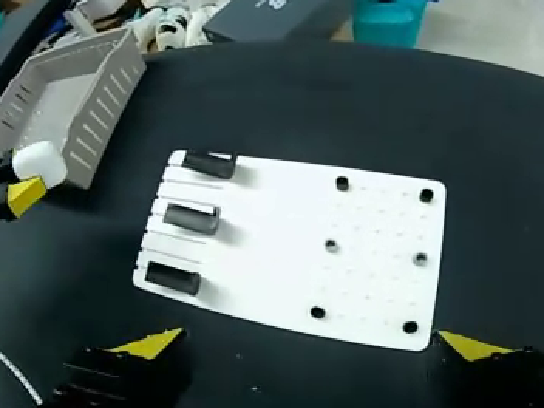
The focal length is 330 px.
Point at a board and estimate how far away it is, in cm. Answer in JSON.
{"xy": [320, 214], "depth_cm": 30.3}
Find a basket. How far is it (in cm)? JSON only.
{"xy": [67, 99], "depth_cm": 44.7}
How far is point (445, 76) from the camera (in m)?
0.347
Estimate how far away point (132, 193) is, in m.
0.351
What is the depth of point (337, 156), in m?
0.329
